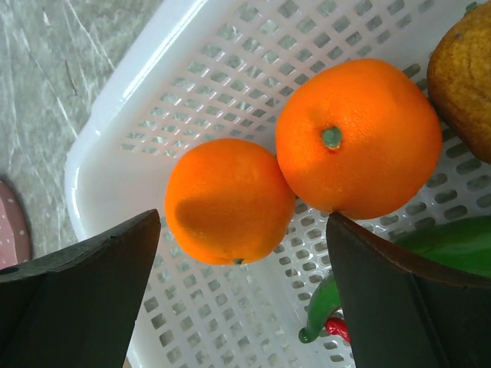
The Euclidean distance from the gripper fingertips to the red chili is 4.3 inches.
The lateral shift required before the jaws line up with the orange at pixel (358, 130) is 1.9 inches right.
